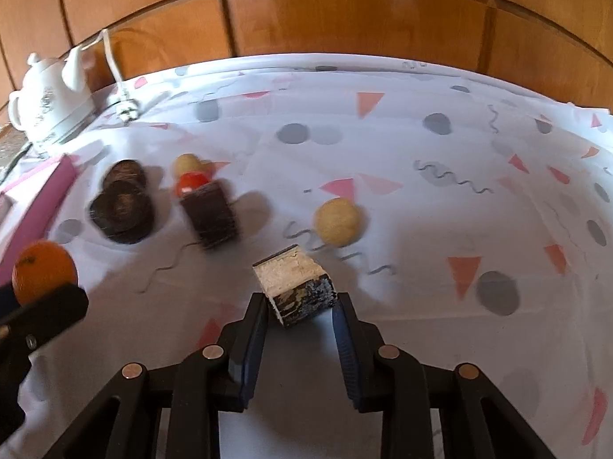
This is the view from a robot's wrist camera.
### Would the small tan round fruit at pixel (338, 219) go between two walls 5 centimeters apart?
Yes

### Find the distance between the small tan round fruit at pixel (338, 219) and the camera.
About 0.143 meters

